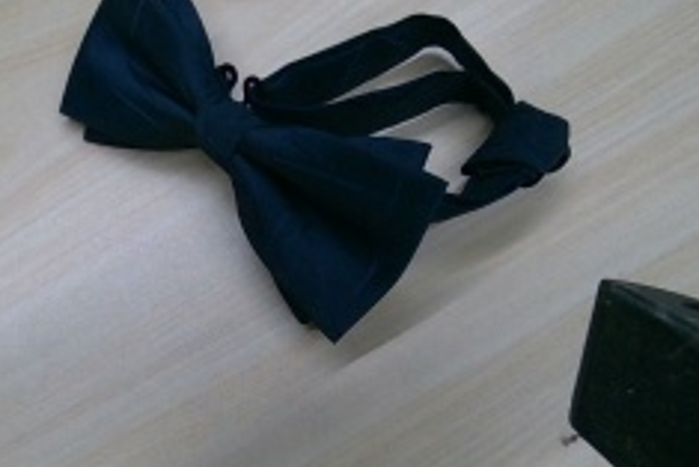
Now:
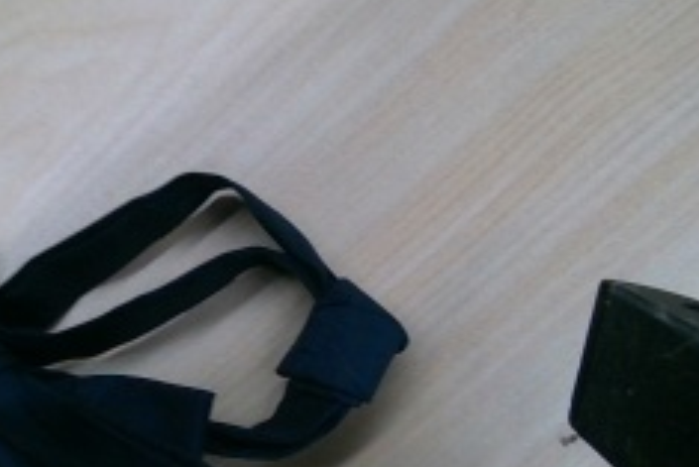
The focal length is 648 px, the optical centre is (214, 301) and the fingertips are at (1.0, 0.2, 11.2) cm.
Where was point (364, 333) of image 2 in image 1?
[544, 129]
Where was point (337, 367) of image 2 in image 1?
[520, 148]
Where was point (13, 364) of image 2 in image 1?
[273, 123]
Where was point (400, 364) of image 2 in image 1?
[555, 181]
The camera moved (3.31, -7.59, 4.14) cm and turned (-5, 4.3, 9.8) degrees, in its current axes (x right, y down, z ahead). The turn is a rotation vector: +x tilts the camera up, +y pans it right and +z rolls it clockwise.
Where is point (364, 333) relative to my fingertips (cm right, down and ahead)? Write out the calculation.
Same point in image 1: (544, 129)
Lens distortion: small
With the camera's turn undone = (544, 129) rotated by (5, -4.3, -9.8) degrees = (456, 24)
Disparity in y = 24 - 333 = -309 px
Pixels from centre = 24 - 301 = -277 px
Depth = (focal length · move down - pixels from centre · move ahead) / disparity = (648 · (-7.59) - (-277) · 4.14) / (-309) = (-4918.32 - (-1146.78)) / (-309) = -3771.54 / (-309) = 12.2 cm
Right of the camera = (x - centre x) · depth / focal length = (364 - 214) · 12.2 / 648 = 2.8 cm
Down from the camera = (y - centre y) · depth / focal length = (333 - 301) · 12.2 / 648 = 0.6 cm
From the fingertips = (right, down, depth) - fingertips = (2.8, 0.6, 12.2) - (1.0, 0.2, 11.2) = (1.8, 0.4, 1.0) cm
Between the fingers? maybe
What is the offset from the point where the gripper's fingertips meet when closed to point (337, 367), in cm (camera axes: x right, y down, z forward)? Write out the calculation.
Same point in image 1: (520, 148)
Lens distortion: small
With the camera's turn undone = (520, 148) rotated by (5, -4.3, -9.8) degrees = (435, 47)
Disparity in y = 47 - 367 = -320 px
Pixels from centre = 47 - 301 = -254 px
Depth = (focal length · move down - pixels from centre · move ahead) / disparity = (648 · (-7.59) - (-254) · 4.14) / (-320) = (-4918.32 - (-1051.56)) / (-320) = -3866.76 / (-320) = 12.1 cm
Right of the camera = (x - centre x) · depth / focal length = (337 - 214) · 12.1 / 648 = 2.3 cm
Down from the camera = (y - centre y) · depth / focal length = (367 - 301) · 12.1 / 648 = 1.2 cm
From the fingertips = (right, down, depth) - fingertips = (2.3, 1.2, 12.1) - (1.0, 0.2, 11.2) = (1.3, 1.0, 0.9) cm
Between the fingers? maybe
